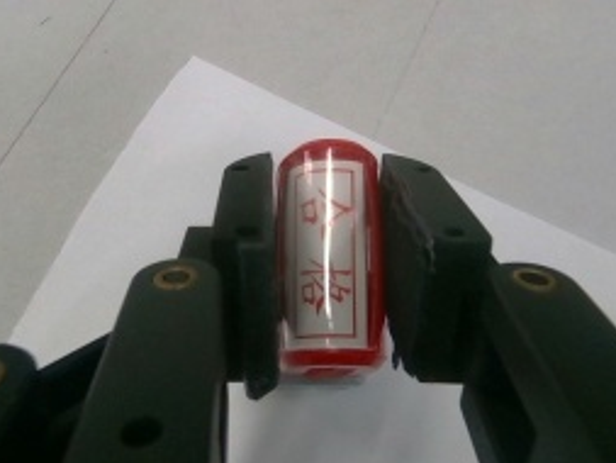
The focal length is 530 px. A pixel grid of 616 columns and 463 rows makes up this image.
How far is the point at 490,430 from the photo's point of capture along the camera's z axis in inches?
3.04

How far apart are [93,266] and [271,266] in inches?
2.84

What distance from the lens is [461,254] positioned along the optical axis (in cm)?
8.3

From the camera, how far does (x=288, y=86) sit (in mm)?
161

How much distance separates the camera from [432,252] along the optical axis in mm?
84

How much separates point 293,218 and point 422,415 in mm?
65

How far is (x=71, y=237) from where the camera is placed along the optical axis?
14.0 centimetres

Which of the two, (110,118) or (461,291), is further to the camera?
(110,118)

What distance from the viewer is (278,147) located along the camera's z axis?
0.504 feet

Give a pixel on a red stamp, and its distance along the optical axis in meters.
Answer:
[329,261], 0.103 meters

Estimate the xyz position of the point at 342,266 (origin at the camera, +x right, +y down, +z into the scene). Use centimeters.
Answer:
(0.7, 0.7, 10.3)

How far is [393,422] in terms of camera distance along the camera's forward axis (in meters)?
0.13

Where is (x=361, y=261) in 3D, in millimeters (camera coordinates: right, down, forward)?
(10, 6, 105)

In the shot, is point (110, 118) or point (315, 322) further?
point (110, 118)

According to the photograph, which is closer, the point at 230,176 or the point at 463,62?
the point at 230,176

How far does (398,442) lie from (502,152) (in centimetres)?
8.9

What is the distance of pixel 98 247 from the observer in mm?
140
